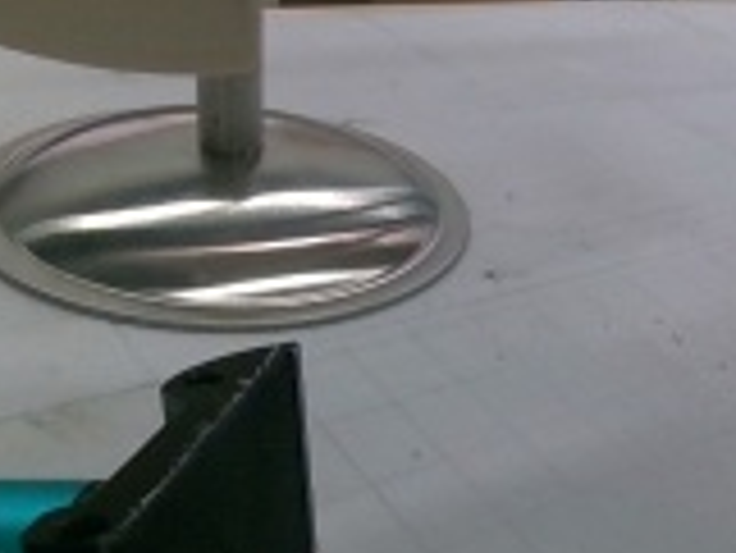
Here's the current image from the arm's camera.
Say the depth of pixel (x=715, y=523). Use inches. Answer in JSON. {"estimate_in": 8.4}
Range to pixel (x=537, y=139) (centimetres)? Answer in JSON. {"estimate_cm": 40.5}
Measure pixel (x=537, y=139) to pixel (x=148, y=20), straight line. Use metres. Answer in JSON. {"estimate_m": 0.209}
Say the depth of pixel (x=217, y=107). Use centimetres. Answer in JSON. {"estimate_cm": 31.1}
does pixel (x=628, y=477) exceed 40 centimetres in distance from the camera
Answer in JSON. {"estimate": false}
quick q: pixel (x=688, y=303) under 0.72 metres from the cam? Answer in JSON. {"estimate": true}
